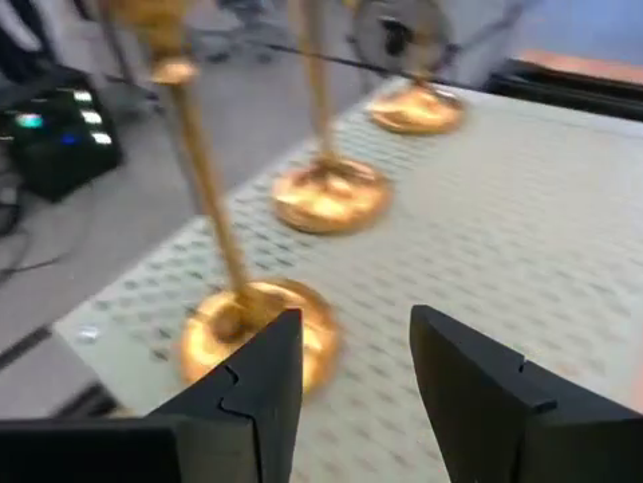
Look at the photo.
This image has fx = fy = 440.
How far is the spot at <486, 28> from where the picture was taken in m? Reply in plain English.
The spot at <486, 28> sits 3.13 meters from the camera.
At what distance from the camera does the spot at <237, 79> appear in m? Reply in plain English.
The distance from the camera to the spot at <237, 79> is 2.95 meters.
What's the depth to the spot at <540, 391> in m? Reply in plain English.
From the lens, the spot at <540, 391> is about 0.06 meters away.
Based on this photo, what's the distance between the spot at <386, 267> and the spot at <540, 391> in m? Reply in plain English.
The segment joining the spot at <386, 267> and the spot at <540, 391> has a length of 0.14 meters.
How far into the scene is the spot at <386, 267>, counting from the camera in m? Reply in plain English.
The distance from the camera to the spot at <386, 267> is 0.21 meters.
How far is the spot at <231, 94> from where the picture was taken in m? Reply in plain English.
The distance between the lens and the spot at <231, 94> is 2.80 meters.
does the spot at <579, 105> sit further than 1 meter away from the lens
No.
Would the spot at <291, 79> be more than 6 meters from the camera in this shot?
No.
